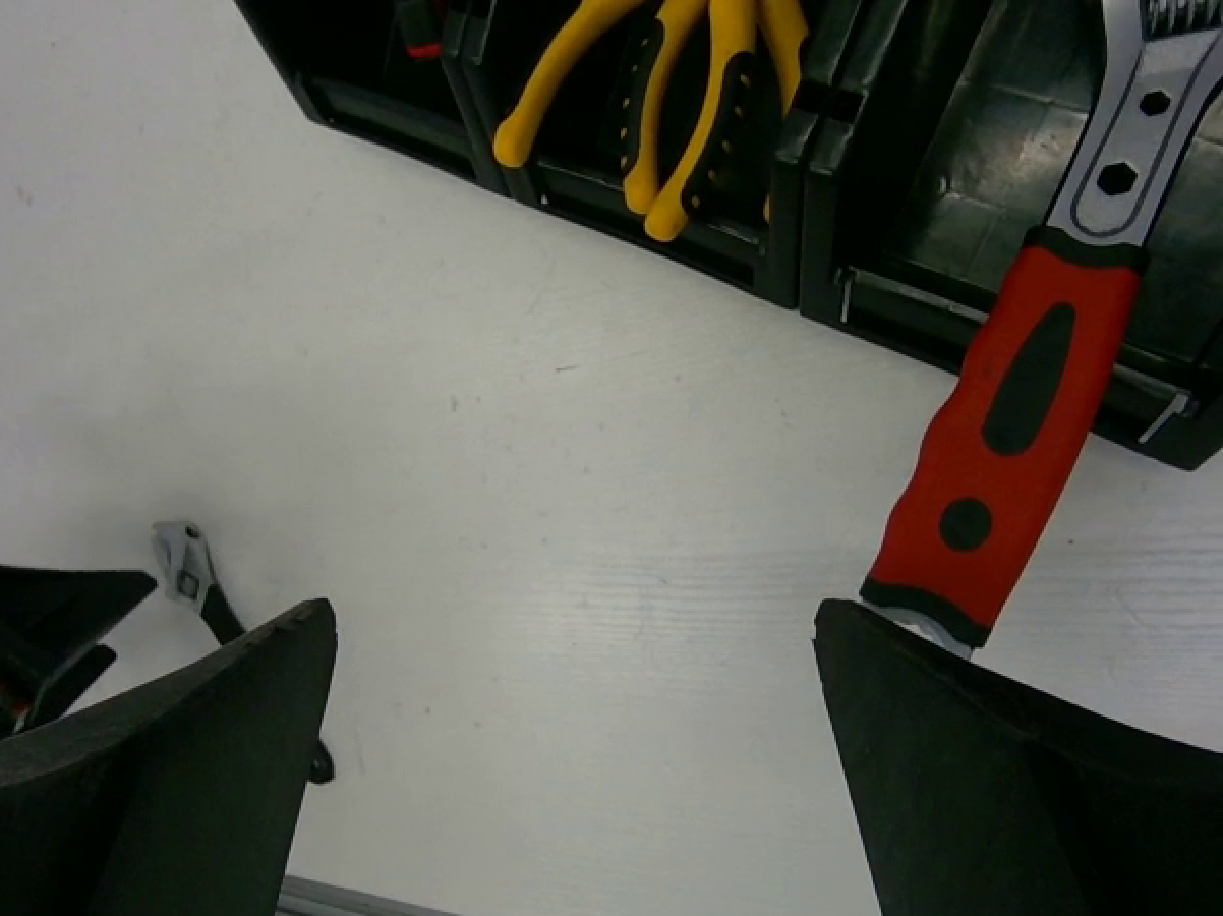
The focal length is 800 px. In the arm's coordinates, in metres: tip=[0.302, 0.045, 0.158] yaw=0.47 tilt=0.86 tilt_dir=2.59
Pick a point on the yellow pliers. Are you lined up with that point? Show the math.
Yellow pliers: at (731, 127)
Where the gripper would land if lowered vertically: (815, 501)
Error right in the picture ≈ -0.014 m
Error up in the picture ≈ 0.120 m
Picture right, in the arm's axes = (cos(yaw), sin(yaw)) = (cos(0.47), sin(0.47)) = (0.892, 0.453)
Picture up, in the arm's axes = (-sin(yaw), cos(yaw)) = (-0.453, 0.892)
Move = error right · picture right + error up · picture up = -0.014 · (0.892, 0.453) + 0.120 · (-0.453, 0.892) = (-0.067, 0.101) m
Target = tip + move = (0.302, 0.045) + (-0.067, 0.101) = (0.235, 0.146) m
Length of the move = √((-0.067)² + 0.101²) = 0.121 m
Lined up (within 0.02 m)? 0.121 ≥ 0.02, so no
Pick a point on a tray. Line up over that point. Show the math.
Tray: at (593, 194)
Where the gripper would land if lowered vertically: (815, 501)
Error right in the picture ≈ -0.067 m
Error up in the picture ≈ 0.108 m
Picture right, in the arm's axes = (cos(yaw), sin(yaw)) = (cos(0.47), sin(0.47)) = (0.892, 0.453)
Picture up, in the arm's axes = (-sin(yaw), cos(yaw)) = (-0.453, 0.892)
Move = error right · picture right + error up · picture up = -0.067 · (0.892, 0.453) + 0.108 · (-0.453, 0.892) = (-0.109, 0.066) m
Target = tip + move = (0.302, 0.045) + (-0.109, 0.066) = (0.193, 0.111) m
Length of the move = √((-0.109)² + 0.066²) = 0.127 m
Lined up before the move (within 0.02 m)? 0.127 ≥ 0.02, so no
